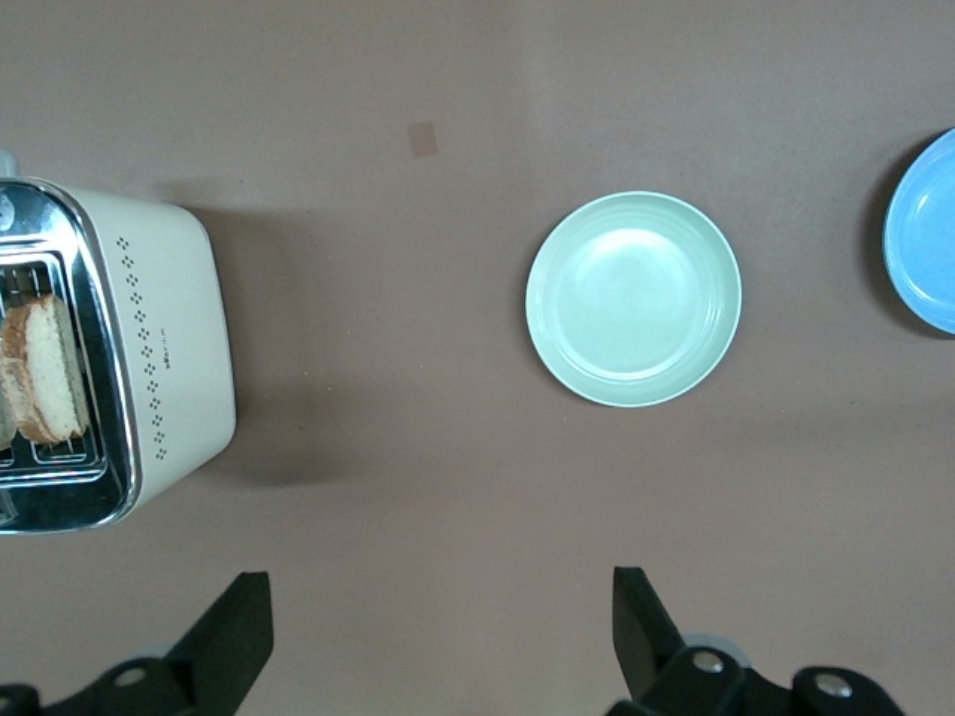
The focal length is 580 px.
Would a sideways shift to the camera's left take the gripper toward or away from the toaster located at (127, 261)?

toward

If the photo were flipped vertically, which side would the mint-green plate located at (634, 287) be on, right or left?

right

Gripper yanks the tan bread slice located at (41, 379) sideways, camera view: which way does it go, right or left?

right

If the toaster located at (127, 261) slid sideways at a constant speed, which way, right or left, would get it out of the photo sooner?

left

